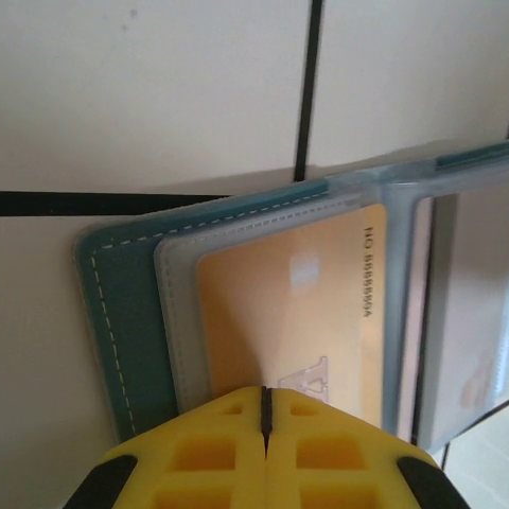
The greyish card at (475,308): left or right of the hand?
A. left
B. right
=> B. right
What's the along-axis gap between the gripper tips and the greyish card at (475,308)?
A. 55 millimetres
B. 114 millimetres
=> A. 55 millimetres
